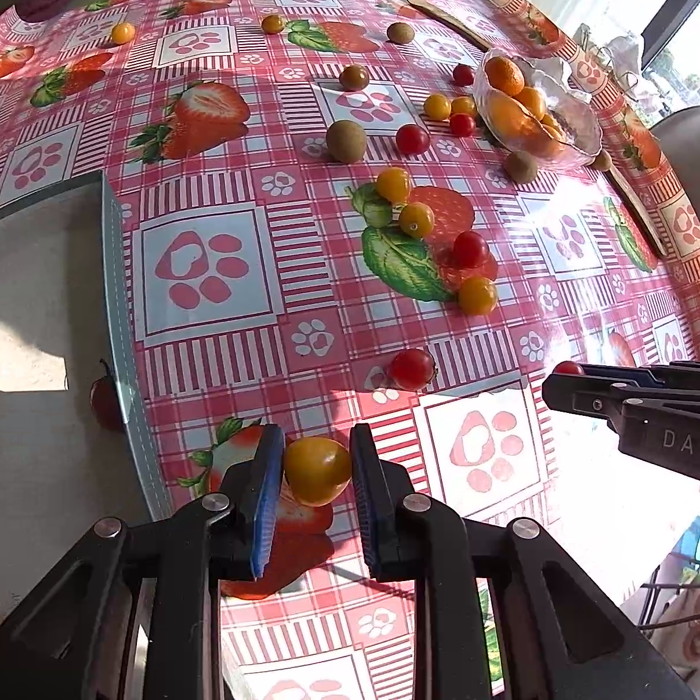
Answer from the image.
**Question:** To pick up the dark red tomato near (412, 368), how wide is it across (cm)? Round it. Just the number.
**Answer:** 2

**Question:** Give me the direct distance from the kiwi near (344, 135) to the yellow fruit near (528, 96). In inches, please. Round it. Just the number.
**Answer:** 8

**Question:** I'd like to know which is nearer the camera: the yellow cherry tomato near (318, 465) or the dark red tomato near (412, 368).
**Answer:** yellow cherry tomato

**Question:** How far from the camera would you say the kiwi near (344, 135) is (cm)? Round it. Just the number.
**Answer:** 18

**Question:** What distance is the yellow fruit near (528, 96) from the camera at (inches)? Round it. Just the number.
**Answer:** 9

